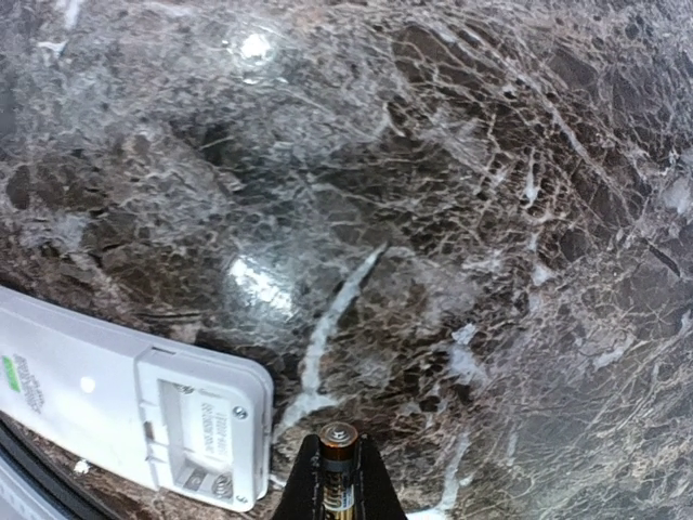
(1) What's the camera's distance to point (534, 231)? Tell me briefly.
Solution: About 8.2 centimeters.
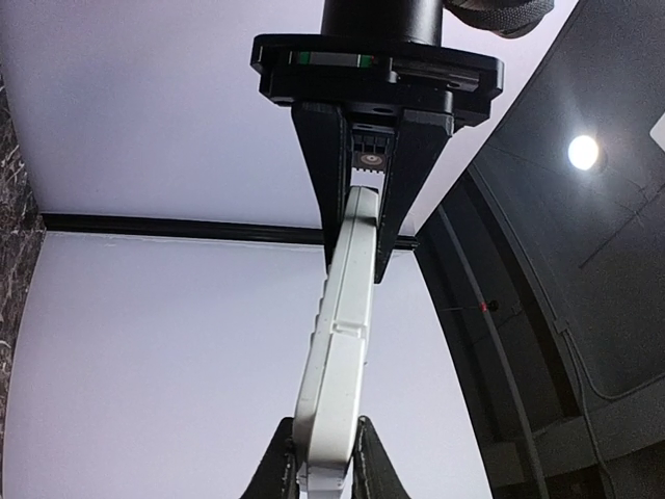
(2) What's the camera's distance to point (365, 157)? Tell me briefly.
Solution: About 23.8 centimeters.
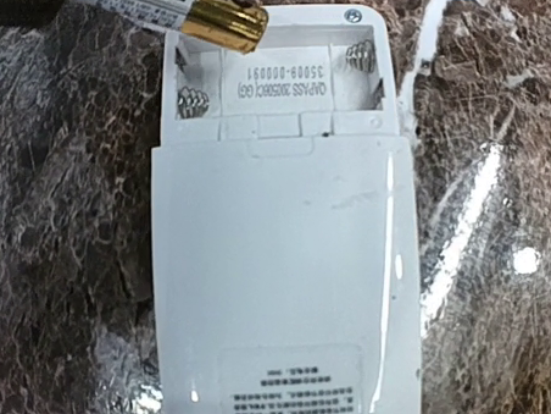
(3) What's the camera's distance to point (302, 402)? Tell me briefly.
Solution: About 7.6 centimeters.
